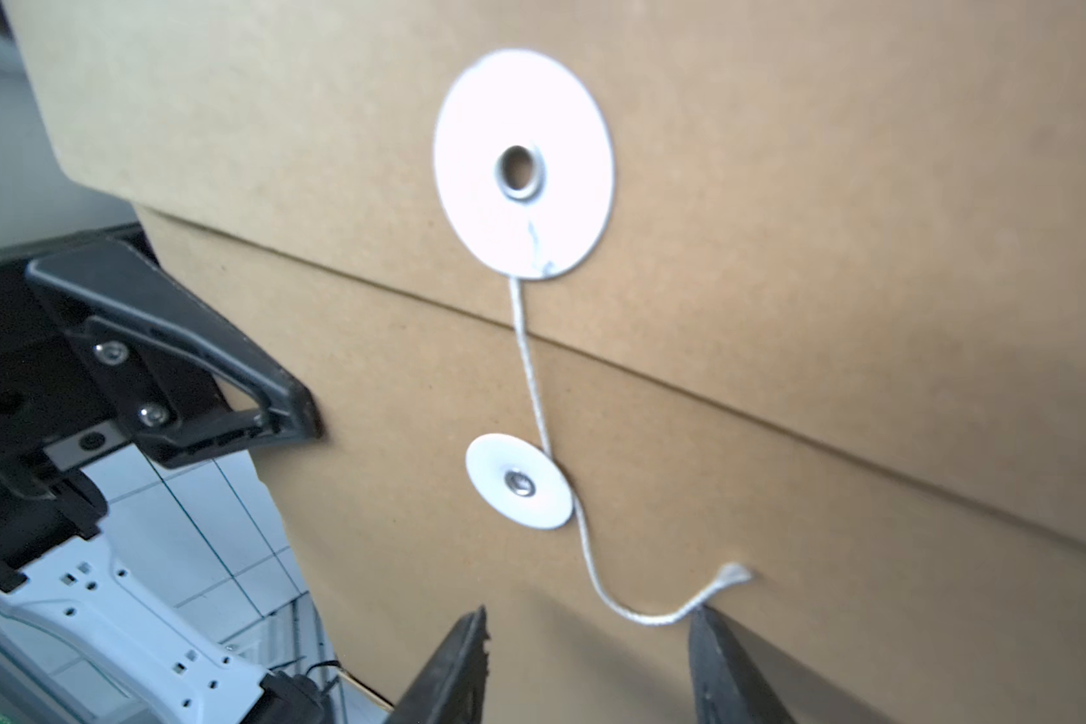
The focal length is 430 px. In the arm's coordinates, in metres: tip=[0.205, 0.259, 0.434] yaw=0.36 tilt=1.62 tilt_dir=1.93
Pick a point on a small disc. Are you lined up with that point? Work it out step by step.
Small disc: at (520, 491)
Spot straight below the gripper: (588, 635)
Offset right in the image ≈ -0.012 m
Offset up in the image ≈ 0.016 m
Image right, in the arm's axes = (cos(yaw), sin(yaw)) = (cos(0.36), sin(0.36)) = (0.936, 0.352)
Image up, in the arm's axes = (-sin(yaw), cos(yaw)) = (-0.352, 0.936)
Move = offset right * image right + offset up * image up = -0.012 * (0.936, 0.352) + 0.016 * (-0.352, 0.936) = (-0.017, 0.011) m
Target = tip + move = (0.205, 0.259) + (-0.017, 0.011) = (0.188, 0.270) m
Distance to move = sqrt((-0.017)^2 + 0.011^2) = 0.02025 m
Lined up (within 0.02 m)? 0.02025 >= 0.02, so no
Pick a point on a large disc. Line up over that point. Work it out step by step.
Large disc: at (523, 165)
Spot straight below the gripper: (588, 635)
Offset right in the image ≈ 0.004 m
Offset up in the image ≈ 0.003 m
Image right, in the arm's axes = (cos(yaw), sin(yaw)) = (cos(0.36), sin(0.36)) = (0.936, 0.352)
Image up, in the arm's axes = (-sin(yaw), cos(yaw)) = (-0.352, 0.936)
Move = offset right * image right + offset up * image up = 0.004 * (0.936, 0.352) + 0.003 * (-0.352, 0.936) = (0.003, 0.004) m
Target = tip + move = (0.205, 0.259) + (0.003, 0.004) = (0.208, 0.263) m
Distance to move = sqrt(0.003^2 + 0.004^2) = 0.005 m
Lined up already (within 0.02 m)? 0.005 < 0.02, so yes
